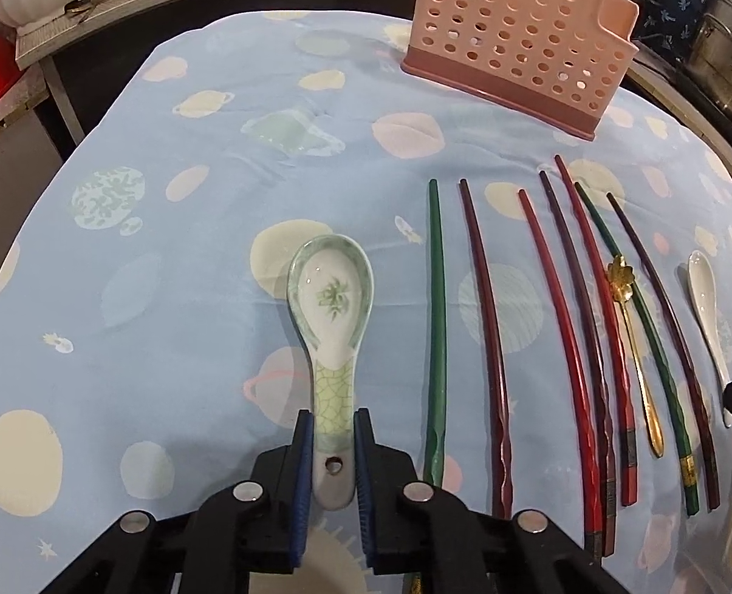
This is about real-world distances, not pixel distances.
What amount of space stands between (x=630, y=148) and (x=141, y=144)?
0.427 metres

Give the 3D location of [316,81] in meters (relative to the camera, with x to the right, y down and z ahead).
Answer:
(-0.034, -0.165, 0.249)

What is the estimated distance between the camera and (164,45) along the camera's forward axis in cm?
29.4

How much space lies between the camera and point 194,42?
0.910 feet

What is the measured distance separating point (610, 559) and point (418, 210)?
21.2 centimetres

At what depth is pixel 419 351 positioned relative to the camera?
0.161 m

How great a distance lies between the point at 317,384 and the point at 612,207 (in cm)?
24.7

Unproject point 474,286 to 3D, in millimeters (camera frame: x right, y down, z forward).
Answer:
(54, -6, 181)

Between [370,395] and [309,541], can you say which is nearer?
[309,541]

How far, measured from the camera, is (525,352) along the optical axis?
0.167 meters

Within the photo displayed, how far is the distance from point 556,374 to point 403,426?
0.082m

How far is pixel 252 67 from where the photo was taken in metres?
0.255

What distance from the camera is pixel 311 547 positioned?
0.116m

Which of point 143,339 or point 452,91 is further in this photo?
point 452,91

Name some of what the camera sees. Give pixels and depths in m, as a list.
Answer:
- green-patterned ceramic soup spoon (333, 323): 0.158 m
- desk (136, 306): 0.153 m

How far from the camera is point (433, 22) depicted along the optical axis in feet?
0.789

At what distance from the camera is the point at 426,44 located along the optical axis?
260 millimetres

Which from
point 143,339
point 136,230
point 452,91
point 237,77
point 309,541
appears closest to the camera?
point 309,541
